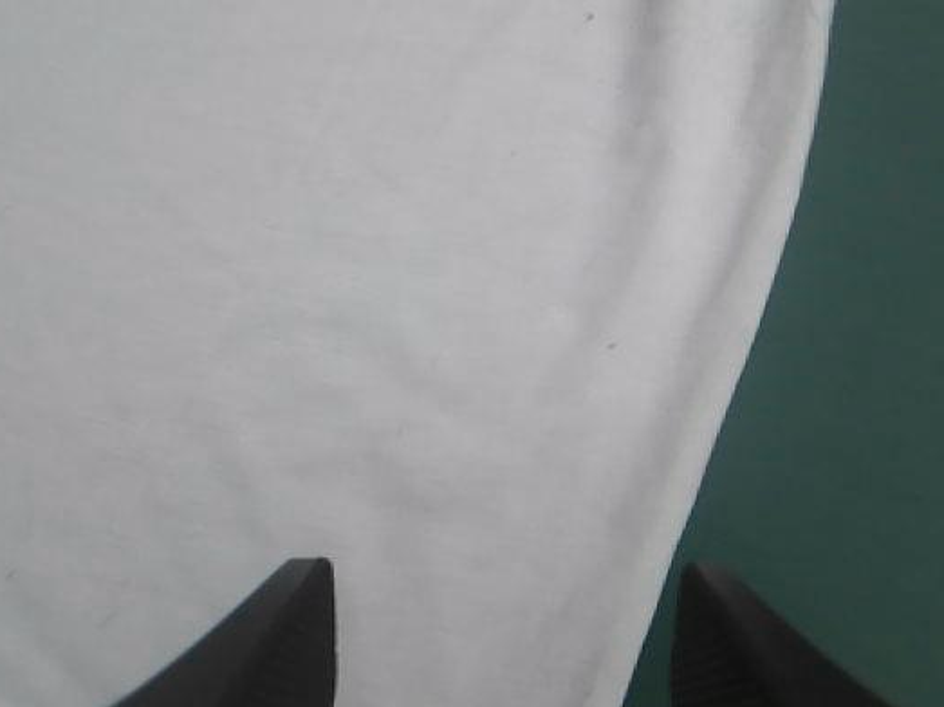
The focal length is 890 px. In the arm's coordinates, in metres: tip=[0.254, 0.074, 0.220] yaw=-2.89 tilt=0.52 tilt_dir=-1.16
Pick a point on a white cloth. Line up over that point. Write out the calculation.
White cloth: pixel (381, 287)
Spot straight below the gripper: (539, 572)
Offset right in the image ≈ -0.050 m
Offset up in the image ≈ 0.087 m
Image right, in the arm's axes = (cos(yaw), sin(yaw)) = (cos(-2.89), sin(-2.89)) = (-0.969, -0.249)
Image up, in the arm's axes = (-sin(yaw), cos(yaw)) = (0.249, -0.969)
Move = offset right × image right + offset up × image up = -0.050 × (-0.969, -0.249) + 0.087 × (0.249, -0.969) = (0.070, -0.072) m
Goal = tip + move = (0.254, 0.074) + (0.070, -0.072) = (0.324, 0.002) m
Distance to move = √(0.070² + (-0.072)²) = 0.100 m
Lined up to begin with (within 0.02 m)? 0.100 ≥ 0.02, so no
